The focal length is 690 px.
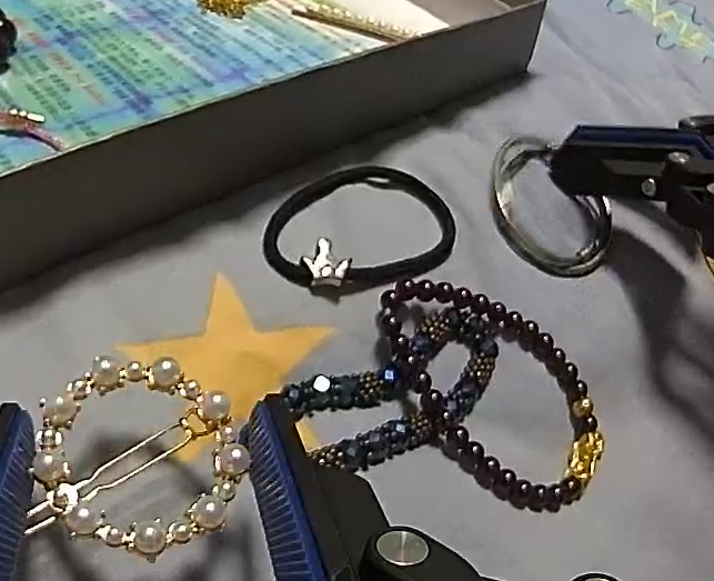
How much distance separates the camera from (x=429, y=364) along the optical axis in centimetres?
18.1

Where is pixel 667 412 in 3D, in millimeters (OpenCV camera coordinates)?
(98, 37, 193)

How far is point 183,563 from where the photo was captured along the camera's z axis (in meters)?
0.13

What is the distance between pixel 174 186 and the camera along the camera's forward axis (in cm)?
17.4

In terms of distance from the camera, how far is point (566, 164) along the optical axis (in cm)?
22.7

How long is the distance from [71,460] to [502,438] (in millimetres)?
106

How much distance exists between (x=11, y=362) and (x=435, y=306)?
0.372 feet

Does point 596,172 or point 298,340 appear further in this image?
point 596,172

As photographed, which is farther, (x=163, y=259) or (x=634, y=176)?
(x=634, y=176)

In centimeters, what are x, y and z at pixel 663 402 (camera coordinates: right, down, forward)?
(9.7, 3.4, 19.5)

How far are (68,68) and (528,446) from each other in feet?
0.67

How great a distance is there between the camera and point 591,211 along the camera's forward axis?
23.4cm

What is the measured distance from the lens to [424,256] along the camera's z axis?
197mm

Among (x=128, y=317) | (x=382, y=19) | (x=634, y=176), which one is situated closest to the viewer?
(x=128, y=317)

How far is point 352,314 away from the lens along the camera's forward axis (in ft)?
0.60

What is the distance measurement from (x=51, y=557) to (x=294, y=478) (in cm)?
5.9

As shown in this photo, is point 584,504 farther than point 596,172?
No

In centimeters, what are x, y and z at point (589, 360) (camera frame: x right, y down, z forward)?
(7.1, 2.1, 19.7)

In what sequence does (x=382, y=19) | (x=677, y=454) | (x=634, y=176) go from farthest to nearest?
(x=382, y=19)
(x=634, y=176)
(x=677, y=454)

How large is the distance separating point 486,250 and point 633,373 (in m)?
0.06

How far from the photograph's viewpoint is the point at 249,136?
183 millimetres

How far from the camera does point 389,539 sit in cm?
8.3

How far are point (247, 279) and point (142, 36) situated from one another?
5.51 inches
